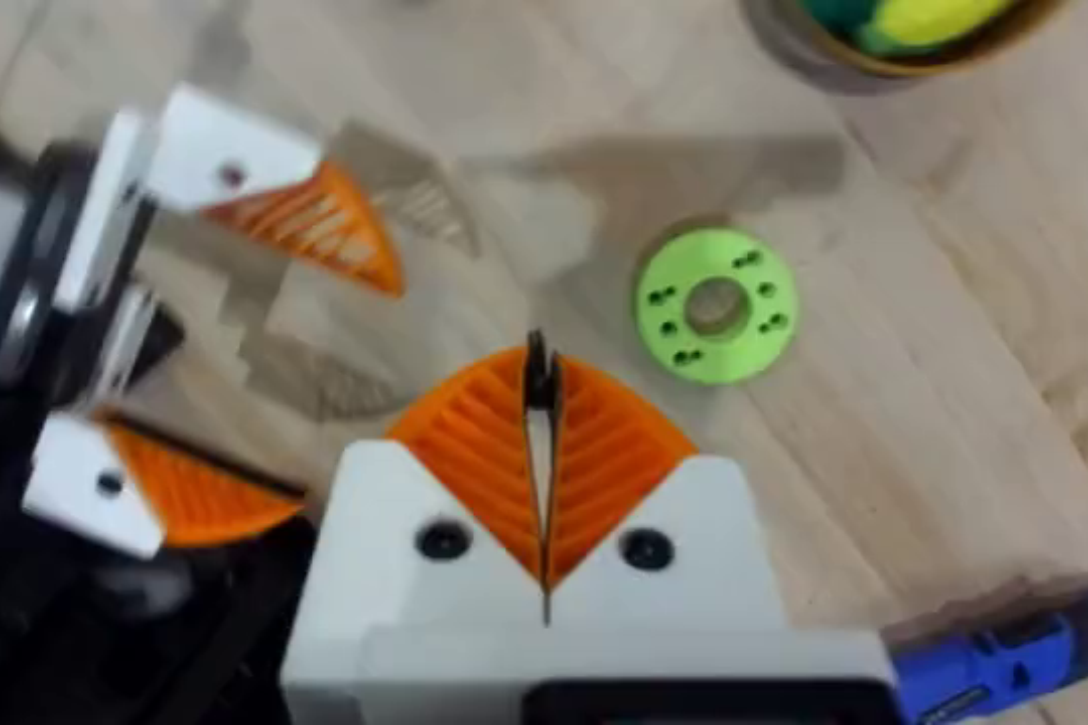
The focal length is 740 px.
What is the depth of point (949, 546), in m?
0.458
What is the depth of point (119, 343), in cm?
28.8
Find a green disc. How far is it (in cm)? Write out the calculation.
Position in the image: (720, 351)
Edges: (635, 306), (796, 306)
Size in pixels = 796 − 635 = 161 px
True size ≈ 8.9 cm
Depth = focal length × true size / size in pixels = 740 × 8.9 / 161 = 40.9 cm
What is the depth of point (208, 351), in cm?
45.7
